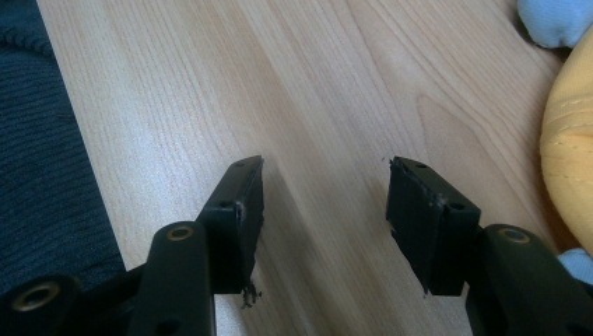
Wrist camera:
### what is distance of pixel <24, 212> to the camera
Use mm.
approx. 111 mm

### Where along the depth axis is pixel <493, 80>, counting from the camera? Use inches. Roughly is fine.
approx. 5 in

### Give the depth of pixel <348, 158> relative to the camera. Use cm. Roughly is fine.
approx. 12 cm

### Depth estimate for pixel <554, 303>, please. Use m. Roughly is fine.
approx. 0.05 m

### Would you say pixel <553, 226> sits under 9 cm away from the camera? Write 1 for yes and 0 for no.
0

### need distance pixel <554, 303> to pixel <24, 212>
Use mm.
approx. 156 mm

